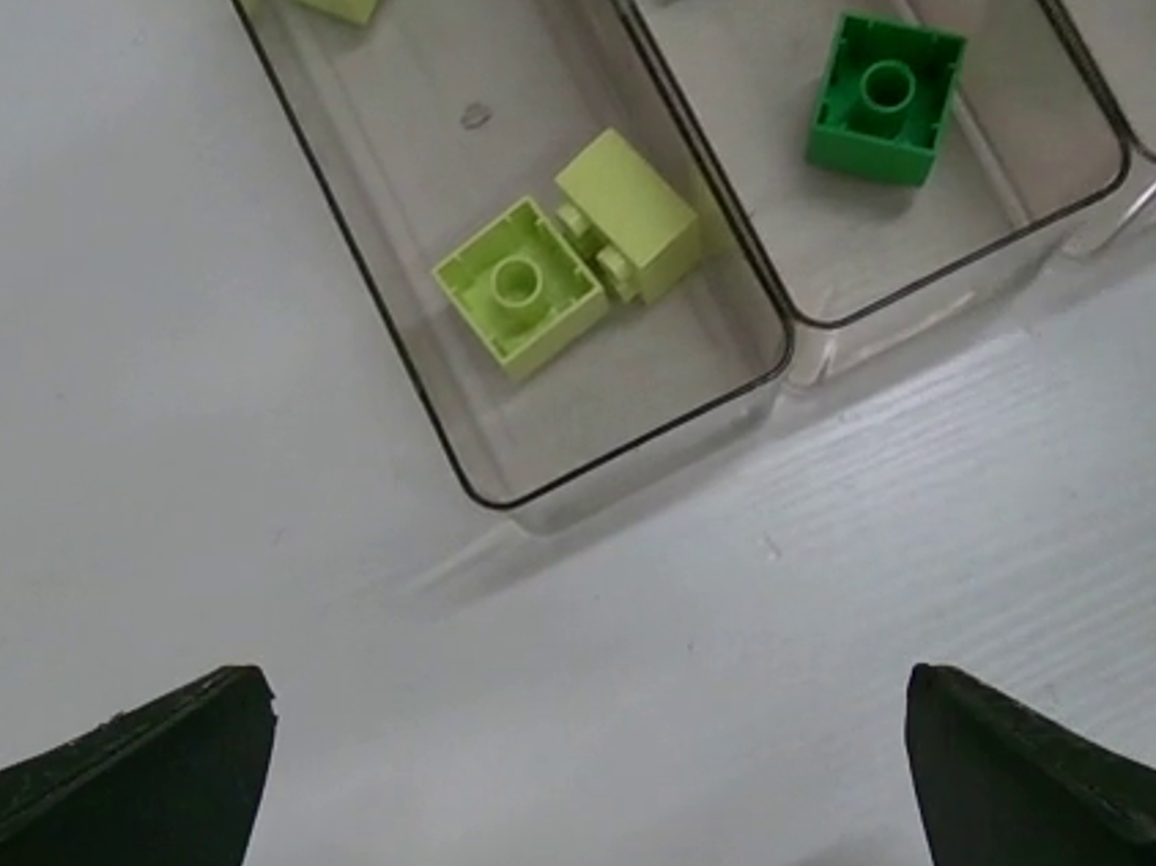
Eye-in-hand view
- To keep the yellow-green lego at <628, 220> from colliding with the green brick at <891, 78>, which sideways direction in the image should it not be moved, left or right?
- Right.
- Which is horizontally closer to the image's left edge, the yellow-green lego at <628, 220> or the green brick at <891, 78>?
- The yellow-green lego.
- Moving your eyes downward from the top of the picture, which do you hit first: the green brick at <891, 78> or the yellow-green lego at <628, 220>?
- The green brick.
